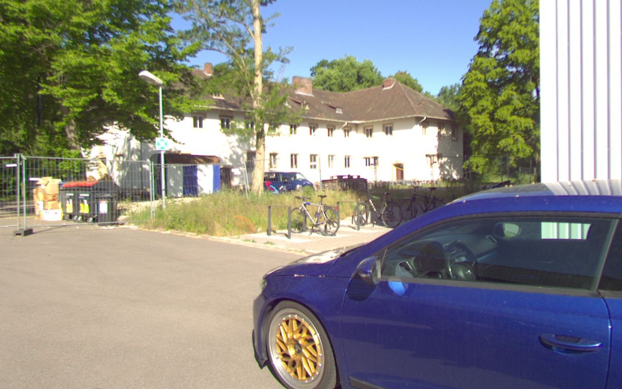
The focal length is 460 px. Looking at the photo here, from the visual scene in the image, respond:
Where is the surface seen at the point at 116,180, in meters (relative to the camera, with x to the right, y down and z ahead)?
(-16.00, -1.16, 37.57)

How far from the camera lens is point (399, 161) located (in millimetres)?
49380

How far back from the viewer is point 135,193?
35.3 m

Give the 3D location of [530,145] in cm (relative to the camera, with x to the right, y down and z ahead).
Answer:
(2106, -463, 4459)

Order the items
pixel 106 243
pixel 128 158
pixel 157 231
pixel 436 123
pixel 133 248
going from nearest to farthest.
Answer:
1. pixel 133 248
2. pixel 106 243
3. pixel 157 231
4. pixel 128 158
5. pixel 436 123

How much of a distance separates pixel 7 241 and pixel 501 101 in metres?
40.0

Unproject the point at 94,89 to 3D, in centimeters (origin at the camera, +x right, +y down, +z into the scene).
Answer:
(-793, -373, 1667)

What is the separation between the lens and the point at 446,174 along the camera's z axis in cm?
5226

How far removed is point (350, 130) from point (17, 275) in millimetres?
47392

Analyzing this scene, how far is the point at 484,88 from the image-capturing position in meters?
43.3

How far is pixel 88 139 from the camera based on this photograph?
66.4ft

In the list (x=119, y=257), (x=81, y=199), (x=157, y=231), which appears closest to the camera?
(x=119, y=257)

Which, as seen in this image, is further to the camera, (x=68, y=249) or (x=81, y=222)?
(x=81, y=222)

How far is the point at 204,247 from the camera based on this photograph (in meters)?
11.0

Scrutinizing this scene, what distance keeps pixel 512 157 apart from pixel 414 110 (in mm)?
11057

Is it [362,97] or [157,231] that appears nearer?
[157,231]

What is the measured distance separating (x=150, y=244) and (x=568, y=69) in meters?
9.64

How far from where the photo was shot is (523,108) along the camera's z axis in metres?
44.0

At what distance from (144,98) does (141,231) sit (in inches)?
308

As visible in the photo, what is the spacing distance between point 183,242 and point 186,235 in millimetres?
256

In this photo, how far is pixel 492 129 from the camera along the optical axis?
139 ft

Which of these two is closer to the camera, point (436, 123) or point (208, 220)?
point (208, 220)

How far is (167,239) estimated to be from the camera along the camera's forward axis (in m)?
12.7
